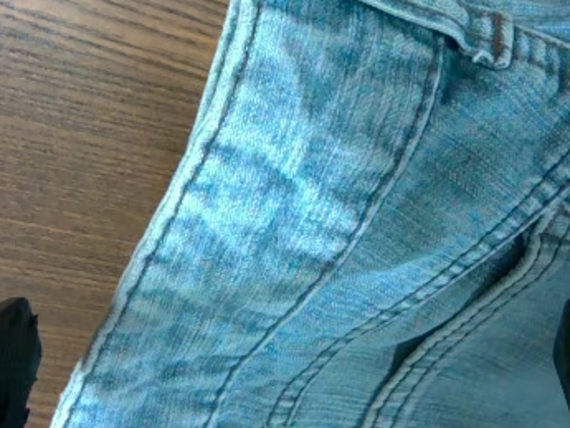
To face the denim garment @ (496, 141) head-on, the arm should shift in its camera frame up.
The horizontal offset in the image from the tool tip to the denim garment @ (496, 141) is forty-seven millimetres to the right.
